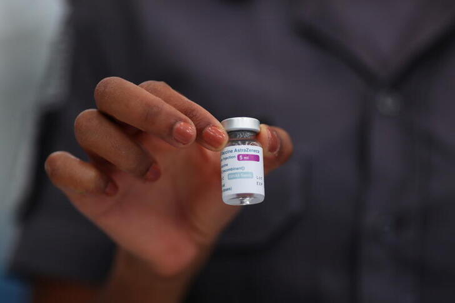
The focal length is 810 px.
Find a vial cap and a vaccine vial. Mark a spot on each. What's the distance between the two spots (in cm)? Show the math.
Vial cap: pixel (241, 124), depth ≈ 43.2 cm
Vaccine vial: pixel (242, 163), depth ≈ 41.9 cm
Difference in the image plane ≈ 2.1 cm
Depth difference = 43.2 - 41.9 = 1.3 cm
Distance = √(difference in the image plane² + depth difference²) = √(2.1² + 1.3²) = 2.5 cm
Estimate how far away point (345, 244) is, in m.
0.606
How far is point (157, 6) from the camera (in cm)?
64.8
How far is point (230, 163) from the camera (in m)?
0.423
